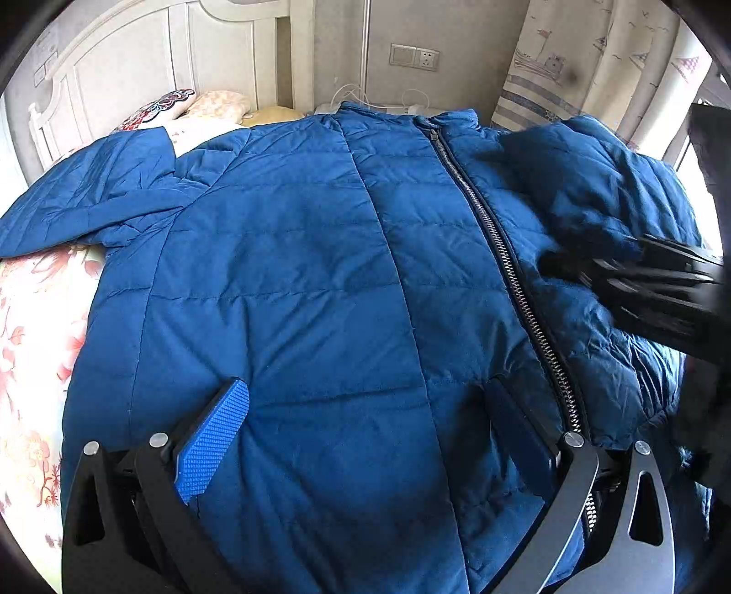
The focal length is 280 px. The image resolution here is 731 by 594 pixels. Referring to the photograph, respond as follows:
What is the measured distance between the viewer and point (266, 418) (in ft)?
0.331

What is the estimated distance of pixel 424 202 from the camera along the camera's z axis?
0.583 ft

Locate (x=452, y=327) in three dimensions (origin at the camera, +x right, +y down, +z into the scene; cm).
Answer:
(3.9, 1.2, 12.6)

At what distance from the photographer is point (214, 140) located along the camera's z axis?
0.748 feet

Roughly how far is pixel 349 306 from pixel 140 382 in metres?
0.105

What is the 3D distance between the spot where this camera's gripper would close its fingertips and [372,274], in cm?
4.9

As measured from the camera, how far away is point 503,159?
23.3 cm

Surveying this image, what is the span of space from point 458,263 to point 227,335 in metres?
0.120

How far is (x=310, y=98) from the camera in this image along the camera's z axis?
0.763 meters

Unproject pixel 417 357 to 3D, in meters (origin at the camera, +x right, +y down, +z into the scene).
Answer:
(0.021, 0.024, 0.118)

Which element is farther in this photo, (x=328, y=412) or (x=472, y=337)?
(x=472, y=337)

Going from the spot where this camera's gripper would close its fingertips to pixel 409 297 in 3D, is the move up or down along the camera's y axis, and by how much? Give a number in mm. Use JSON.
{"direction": "up", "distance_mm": 37}

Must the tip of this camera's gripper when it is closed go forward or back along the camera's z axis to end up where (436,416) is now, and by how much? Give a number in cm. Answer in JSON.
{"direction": "back", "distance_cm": 2.5}

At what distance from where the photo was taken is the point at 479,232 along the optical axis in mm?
164

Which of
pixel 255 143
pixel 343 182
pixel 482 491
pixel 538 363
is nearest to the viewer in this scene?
pixel 482 491

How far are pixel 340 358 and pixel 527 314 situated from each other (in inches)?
3.80

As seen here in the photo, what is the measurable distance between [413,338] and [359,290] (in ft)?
0.107

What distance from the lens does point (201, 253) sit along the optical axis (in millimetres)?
138

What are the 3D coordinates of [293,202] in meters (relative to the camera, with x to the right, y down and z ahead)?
(-0.047, -0.065, 0.170)

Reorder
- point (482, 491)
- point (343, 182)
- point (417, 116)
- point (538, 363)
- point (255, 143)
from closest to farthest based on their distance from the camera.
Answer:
point (482, 491)
point (538, 363)
point (343, 182)
point (255, 143)
point (417, 116)

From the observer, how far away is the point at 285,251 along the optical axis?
0.143 meters

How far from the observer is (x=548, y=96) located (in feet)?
1.667

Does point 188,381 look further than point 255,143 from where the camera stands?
No

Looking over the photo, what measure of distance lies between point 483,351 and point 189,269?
0.511 ft

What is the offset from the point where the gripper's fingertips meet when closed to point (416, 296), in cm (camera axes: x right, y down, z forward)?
(2.4, -3.8, 0.2)

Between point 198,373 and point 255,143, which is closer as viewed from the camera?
point 198,373
